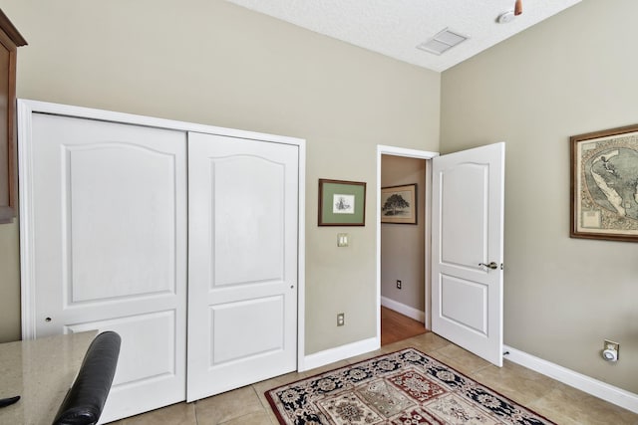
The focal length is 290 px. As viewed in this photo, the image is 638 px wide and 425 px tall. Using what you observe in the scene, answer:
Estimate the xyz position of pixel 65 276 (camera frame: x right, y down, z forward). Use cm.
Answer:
(-157, 39, 179)

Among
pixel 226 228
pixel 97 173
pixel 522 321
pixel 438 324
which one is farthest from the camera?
pixel 438 324

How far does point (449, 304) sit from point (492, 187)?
1312 mm

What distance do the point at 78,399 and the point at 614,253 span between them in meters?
3.06

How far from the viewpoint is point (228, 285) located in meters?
2.26

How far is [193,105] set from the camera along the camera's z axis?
2.14 metres

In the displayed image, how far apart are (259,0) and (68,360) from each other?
2.57m

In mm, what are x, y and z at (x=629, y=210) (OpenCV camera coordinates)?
(2161, -14, 2020)

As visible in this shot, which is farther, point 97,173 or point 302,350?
point 302,350

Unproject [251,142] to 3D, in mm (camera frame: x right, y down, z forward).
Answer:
(-535, -555, 2309)

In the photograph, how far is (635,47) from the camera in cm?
202

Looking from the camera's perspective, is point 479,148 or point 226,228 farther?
point 479,148

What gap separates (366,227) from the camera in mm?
2895

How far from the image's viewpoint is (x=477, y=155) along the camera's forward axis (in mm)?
2760

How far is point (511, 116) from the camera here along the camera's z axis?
8.91ft

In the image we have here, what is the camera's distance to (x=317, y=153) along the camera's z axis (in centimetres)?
261

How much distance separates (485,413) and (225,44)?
130 inches

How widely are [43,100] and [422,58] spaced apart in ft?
10.4

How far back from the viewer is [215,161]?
2182 mm

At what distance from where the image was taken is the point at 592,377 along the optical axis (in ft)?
7.25

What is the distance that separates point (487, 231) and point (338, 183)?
1.44 meters

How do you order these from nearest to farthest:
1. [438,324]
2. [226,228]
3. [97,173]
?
[97,173] → [226,228] → [438,324]
